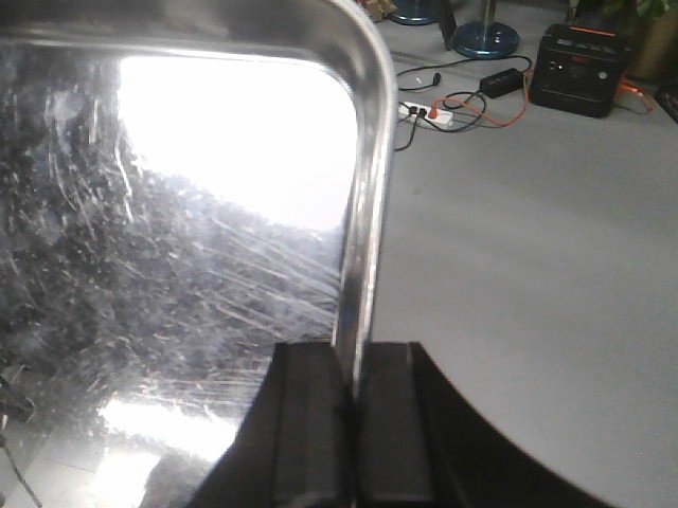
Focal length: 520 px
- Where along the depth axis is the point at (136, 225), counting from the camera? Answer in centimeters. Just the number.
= 18.2
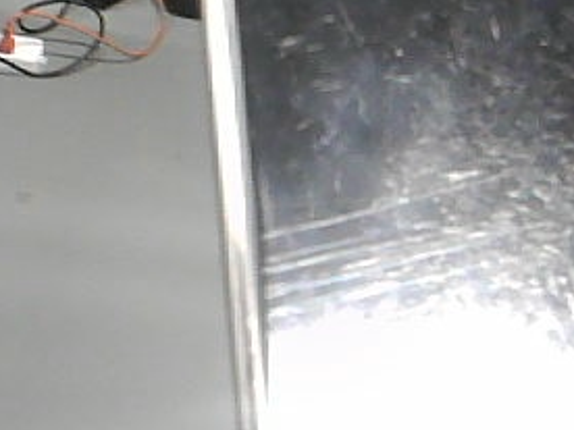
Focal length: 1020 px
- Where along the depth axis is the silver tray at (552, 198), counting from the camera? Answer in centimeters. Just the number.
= 21.6
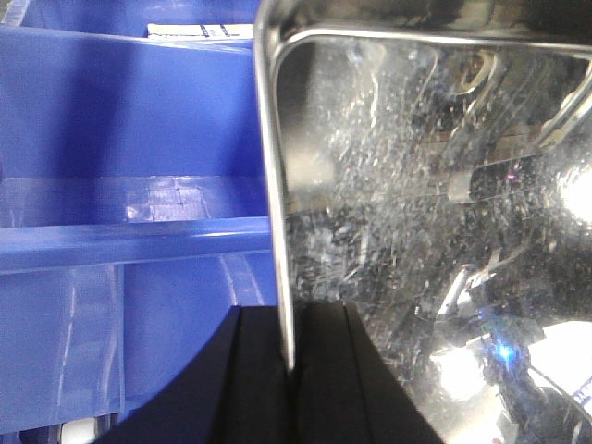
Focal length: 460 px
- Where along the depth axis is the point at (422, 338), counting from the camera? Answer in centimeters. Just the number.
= 18.3
